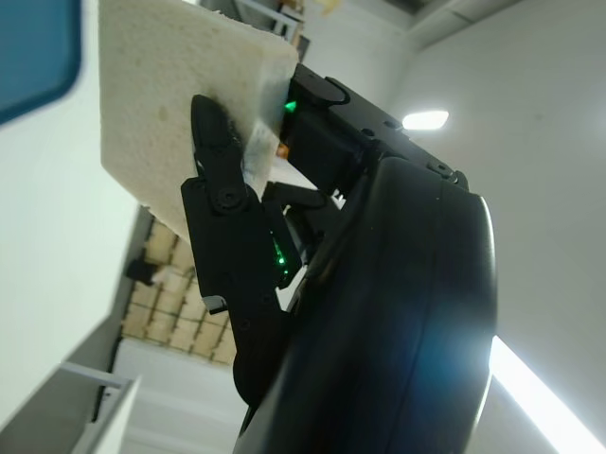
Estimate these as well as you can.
From the lens, the spot at pixel (264, 345) is about 6.8 cm away.
From the viewpoint of this photo, the spot at pixel (265, 353) is 6.7 cm away.
